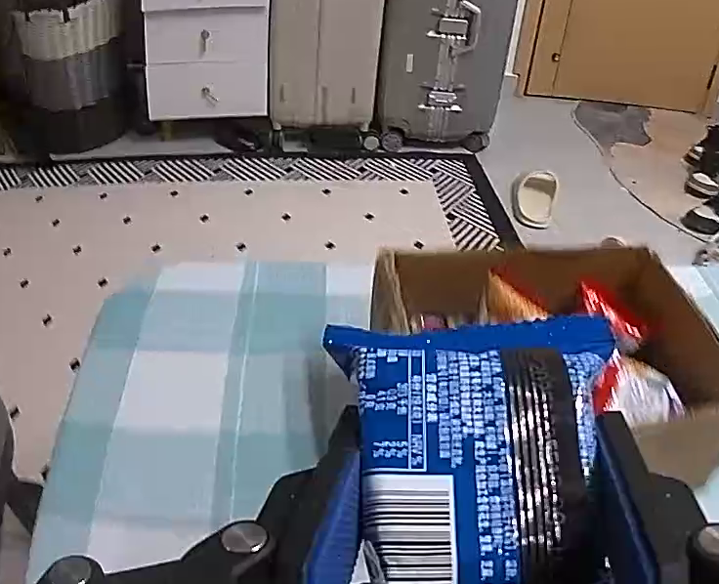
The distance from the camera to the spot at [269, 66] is 1.93 metres.
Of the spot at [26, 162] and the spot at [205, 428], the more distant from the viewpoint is the spot at [26, 162].
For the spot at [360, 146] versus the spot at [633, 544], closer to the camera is the spot at [633, 544].
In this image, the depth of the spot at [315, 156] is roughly 2.07 metres.
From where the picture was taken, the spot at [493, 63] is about 1.95 metres away.
